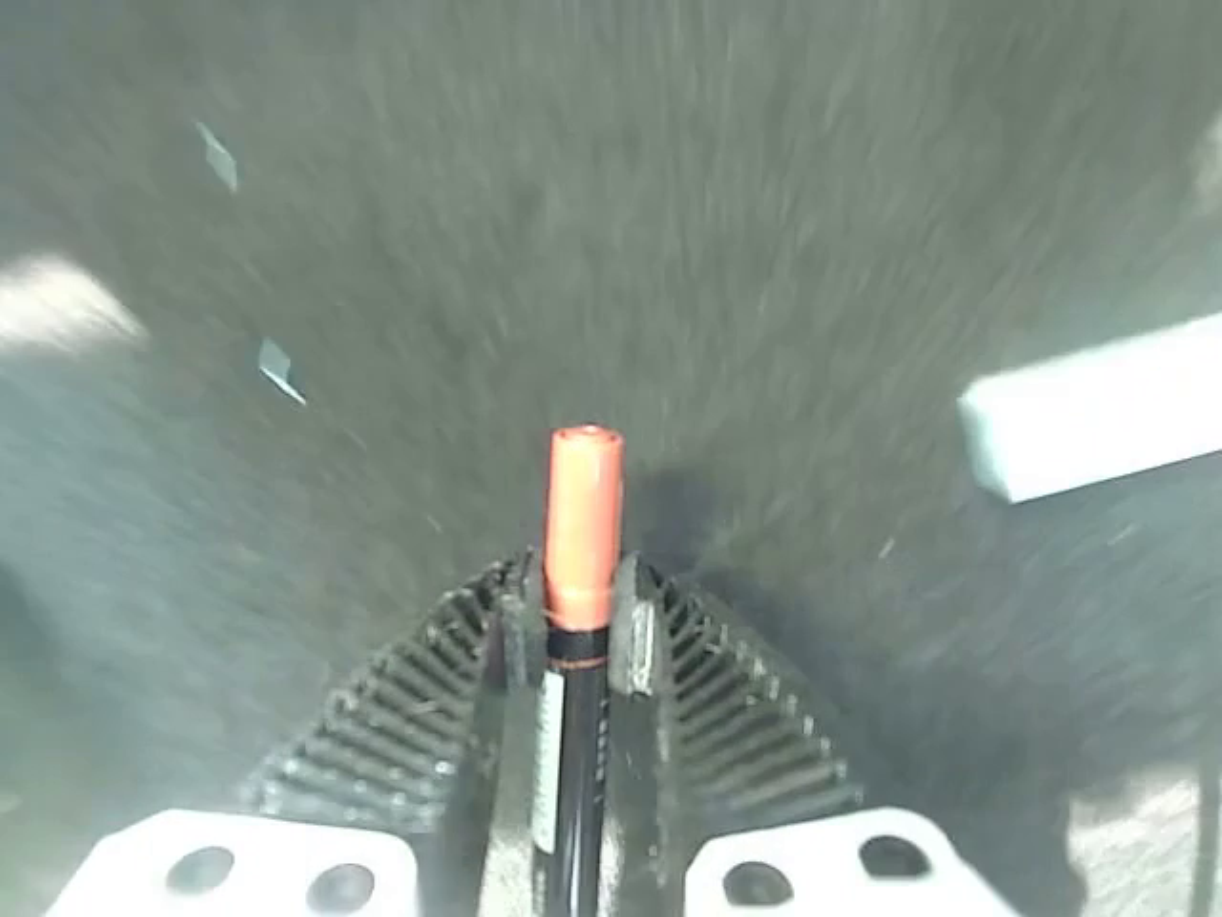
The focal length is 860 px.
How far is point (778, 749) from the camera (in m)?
0.09
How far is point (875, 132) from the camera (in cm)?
14.5
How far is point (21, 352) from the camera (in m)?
0.16
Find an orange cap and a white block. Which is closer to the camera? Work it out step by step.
Orange cap: at (583, 499), depth ≈ 12.8 cm
White block: at (1100, 423), depth ≈ 15.4 cm
Depths: 12.8 < 15.4
Answer: orange cap
